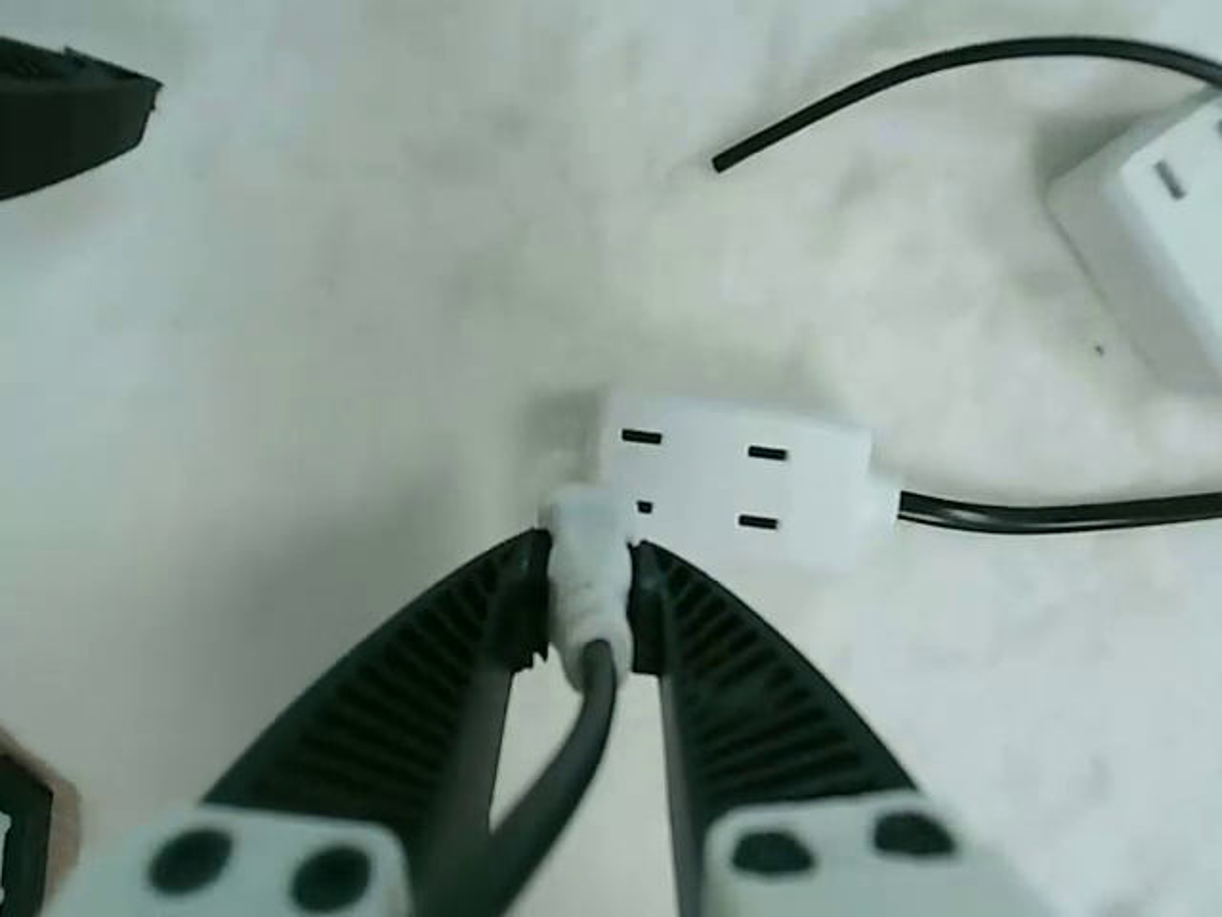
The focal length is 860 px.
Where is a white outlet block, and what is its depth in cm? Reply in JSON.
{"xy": [734, 480], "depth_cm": 16.0}
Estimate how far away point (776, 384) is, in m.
0.17
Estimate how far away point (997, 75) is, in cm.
16.4
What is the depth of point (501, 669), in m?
0.11
